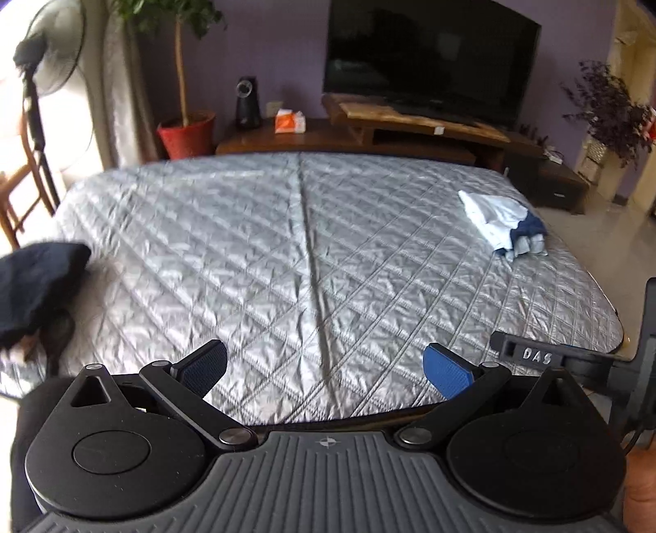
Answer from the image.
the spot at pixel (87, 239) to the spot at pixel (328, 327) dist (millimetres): 510
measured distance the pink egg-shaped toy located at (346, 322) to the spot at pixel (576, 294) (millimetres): not in the image
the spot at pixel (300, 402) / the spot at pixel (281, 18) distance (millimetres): 1553
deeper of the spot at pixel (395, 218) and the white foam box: no white foam box in this image
